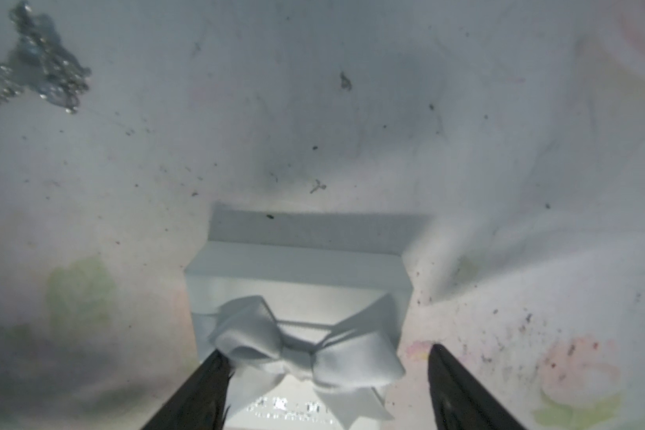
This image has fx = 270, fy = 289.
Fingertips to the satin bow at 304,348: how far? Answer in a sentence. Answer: The distance from the fingertips to the satin bow at 304,348 is 10 millimeters.
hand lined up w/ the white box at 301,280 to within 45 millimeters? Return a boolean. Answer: true
